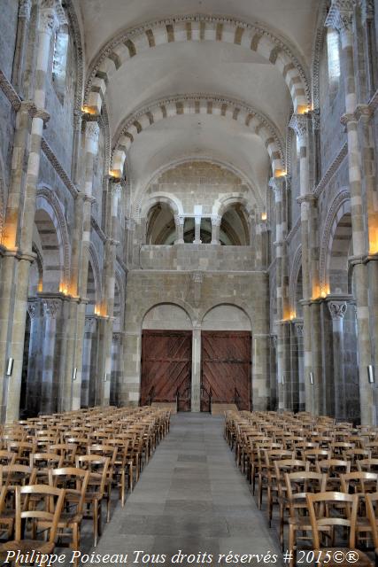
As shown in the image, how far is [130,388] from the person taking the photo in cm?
2689

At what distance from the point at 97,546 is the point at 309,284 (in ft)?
43.7

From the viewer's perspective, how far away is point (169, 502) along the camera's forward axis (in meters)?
7.23

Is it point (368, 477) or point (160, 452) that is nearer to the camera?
point (368, 477)

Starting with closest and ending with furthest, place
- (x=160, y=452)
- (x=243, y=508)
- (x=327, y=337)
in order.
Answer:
(x=243, y=508) < (x=160, y=452) < (x=327, y=337)

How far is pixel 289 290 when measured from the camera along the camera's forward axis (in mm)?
22266

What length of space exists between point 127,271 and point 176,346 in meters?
4.87

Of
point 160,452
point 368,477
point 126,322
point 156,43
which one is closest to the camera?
point 368,477

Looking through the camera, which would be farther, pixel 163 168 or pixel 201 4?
pixel 163 168

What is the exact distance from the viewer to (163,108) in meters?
24.5

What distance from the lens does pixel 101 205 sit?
22500 millimetres

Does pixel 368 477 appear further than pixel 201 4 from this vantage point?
No

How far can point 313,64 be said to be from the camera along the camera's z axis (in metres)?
18.5

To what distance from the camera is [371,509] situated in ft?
13.3

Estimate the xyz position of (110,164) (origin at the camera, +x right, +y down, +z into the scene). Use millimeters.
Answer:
(-3625, -5478, 23359)

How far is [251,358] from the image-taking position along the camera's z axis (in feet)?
88.8

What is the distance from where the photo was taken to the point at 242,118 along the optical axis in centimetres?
2452

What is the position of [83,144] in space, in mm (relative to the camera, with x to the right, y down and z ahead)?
(-3839, -5048, 18500)

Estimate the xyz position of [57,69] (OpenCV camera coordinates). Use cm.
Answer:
(-419, -679, 1612)

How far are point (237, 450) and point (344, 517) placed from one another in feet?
19.0

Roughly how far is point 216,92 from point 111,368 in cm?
1465

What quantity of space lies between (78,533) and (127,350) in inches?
889

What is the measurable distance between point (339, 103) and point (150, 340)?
1640cm
